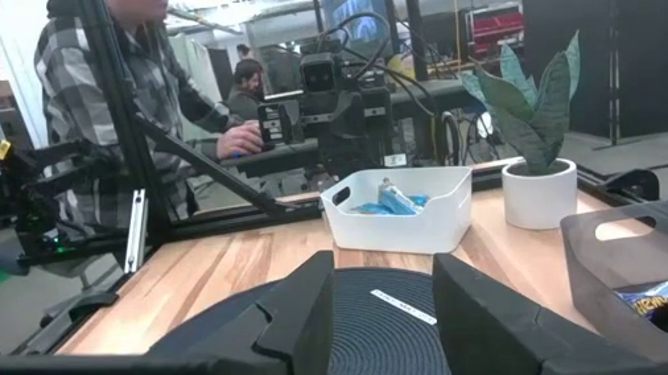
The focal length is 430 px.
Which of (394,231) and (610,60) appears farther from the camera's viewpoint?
(610,60)

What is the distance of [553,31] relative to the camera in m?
3.829

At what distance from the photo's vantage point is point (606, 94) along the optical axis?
358.6cm

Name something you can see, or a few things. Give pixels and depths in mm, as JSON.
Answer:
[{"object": "plaid shirt", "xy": [71, 75], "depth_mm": 764}]

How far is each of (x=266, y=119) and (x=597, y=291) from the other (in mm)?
460

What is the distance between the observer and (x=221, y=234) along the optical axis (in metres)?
0.801

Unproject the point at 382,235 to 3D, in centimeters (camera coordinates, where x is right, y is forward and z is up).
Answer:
(6.6, 58.2, -6.6)

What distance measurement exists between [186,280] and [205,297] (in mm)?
78

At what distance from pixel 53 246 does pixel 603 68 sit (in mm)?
4062

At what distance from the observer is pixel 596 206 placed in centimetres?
59.9

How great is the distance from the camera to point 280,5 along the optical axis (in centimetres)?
403.4

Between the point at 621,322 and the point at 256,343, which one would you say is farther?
the point at 621,322

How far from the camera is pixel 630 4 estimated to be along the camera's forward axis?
334.6 centimetres

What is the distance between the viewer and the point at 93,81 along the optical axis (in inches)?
30.06

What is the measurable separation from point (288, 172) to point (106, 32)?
0.572m

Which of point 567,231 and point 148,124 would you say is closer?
point 567,231

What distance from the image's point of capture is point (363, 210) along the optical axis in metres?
0.650

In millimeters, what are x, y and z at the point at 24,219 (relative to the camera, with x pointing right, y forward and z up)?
(-579, 803, -61)
